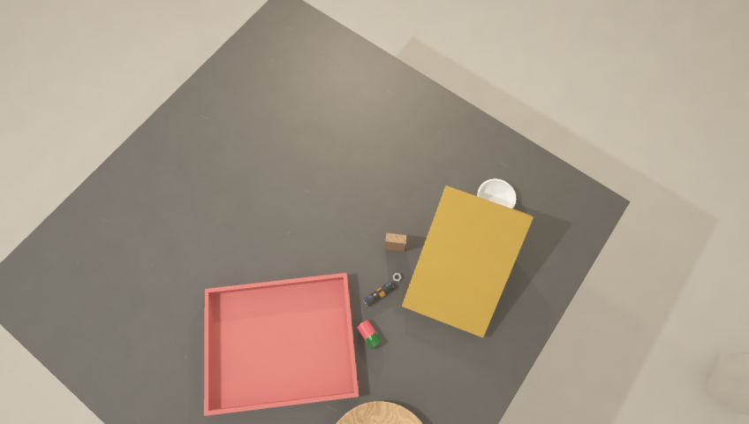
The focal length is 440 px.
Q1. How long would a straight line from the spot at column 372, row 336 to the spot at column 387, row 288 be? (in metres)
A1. 0.10 meters

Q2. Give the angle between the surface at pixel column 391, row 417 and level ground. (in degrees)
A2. 31°

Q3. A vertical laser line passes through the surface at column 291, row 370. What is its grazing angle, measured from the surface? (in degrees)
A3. 90°

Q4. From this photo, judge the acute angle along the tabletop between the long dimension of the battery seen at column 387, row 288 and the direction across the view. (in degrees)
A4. 33°

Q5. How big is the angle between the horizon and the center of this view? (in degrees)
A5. 72°

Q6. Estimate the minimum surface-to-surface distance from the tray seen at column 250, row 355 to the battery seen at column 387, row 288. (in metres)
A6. 0.03 meters

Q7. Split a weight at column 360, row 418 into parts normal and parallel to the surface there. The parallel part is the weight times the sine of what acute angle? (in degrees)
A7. 32°

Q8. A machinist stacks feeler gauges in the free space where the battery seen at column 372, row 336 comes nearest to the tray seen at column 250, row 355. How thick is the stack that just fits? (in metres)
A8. 0.01 meters

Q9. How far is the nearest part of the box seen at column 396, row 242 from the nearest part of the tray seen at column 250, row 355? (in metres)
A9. 0.09 meters

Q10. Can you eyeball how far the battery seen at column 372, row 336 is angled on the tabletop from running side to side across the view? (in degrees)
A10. 55°

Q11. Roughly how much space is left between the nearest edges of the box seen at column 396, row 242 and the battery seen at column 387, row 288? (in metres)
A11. 0.07 meters

